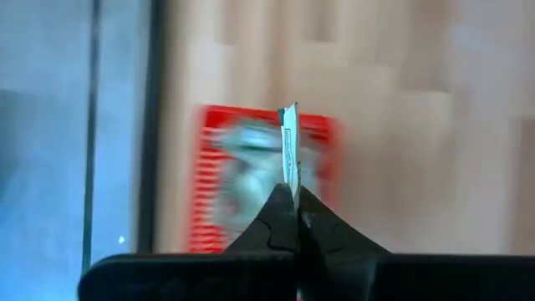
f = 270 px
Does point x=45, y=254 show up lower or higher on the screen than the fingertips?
Lower
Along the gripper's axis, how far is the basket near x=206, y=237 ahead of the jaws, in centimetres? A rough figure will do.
9cm
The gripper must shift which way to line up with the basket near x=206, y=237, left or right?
Left
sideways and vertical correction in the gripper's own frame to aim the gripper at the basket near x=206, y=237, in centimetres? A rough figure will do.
Left: 6cm; down: 9cm
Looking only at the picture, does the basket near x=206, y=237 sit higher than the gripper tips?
No
